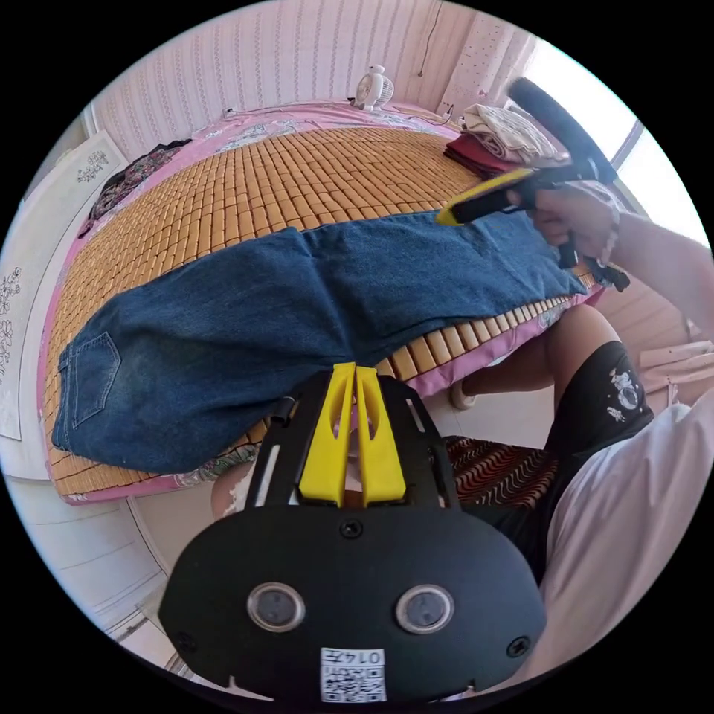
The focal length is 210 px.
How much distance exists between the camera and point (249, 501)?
0.054m

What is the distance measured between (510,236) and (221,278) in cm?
59.3

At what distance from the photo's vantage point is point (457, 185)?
42.1cm

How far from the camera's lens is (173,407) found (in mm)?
189

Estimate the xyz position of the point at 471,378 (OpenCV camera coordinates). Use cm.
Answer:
(46.6, 6.2, 79.2)

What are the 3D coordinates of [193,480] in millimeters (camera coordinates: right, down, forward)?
(-251, 177, 226)

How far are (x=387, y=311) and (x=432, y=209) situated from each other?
309mm

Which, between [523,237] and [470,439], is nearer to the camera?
[523,237]

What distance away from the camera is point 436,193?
0.391 meters

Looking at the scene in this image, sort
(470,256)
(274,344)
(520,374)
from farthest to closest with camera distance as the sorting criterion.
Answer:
(520,374)
(470,256)
(274,344)

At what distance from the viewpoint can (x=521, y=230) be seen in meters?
0.382

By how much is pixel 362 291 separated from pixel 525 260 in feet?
1.333

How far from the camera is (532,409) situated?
0.962 metres

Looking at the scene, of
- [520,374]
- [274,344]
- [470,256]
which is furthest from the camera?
[520,374]

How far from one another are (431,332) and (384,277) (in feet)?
0.335

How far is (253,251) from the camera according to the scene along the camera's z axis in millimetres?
247

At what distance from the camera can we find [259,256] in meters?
0.246

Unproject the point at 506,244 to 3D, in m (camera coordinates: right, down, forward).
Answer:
(0.330, -0.265, 0.352)

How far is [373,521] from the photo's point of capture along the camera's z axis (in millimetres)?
47

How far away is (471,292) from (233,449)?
406mm

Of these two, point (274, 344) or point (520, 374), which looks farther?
point (520, 374)

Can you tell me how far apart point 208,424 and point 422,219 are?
47.5 cm

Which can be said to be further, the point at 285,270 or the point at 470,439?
the point at 470,439
